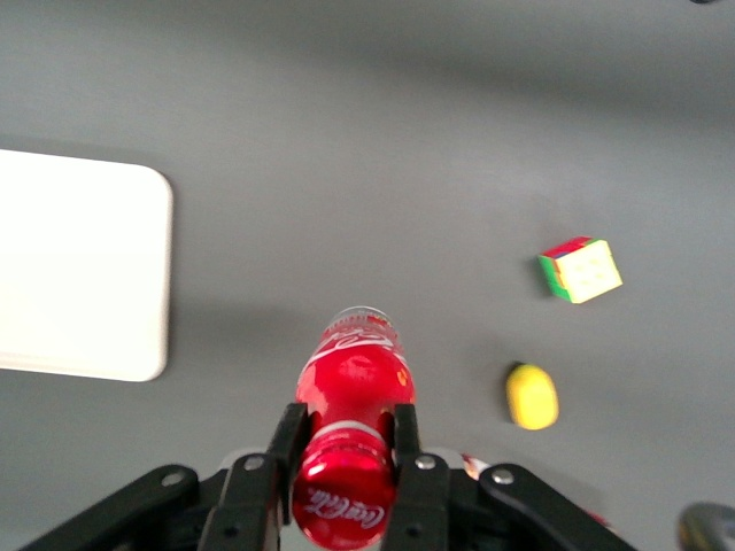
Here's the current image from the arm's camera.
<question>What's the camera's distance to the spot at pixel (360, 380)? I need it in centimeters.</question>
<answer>16.2 centimeters, roughly.</answer>
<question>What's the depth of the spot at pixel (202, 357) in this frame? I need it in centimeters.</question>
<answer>55.7 centimeters or so.</answer>
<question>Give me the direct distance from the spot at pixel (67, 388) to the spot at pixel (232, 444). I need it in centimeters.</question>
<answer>Roughly 22.2 centimeters.</answer>
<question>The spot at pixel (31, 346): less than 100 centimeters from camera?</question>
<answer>yes</answer>
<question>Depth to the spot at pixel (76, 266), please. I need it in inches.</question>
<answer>Roughly 21.1 inches from the viewpoint.</answer>
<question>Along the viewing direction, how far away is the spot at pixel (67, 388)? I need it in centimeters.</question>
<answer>56.1 centimeters, roughly.</answer>
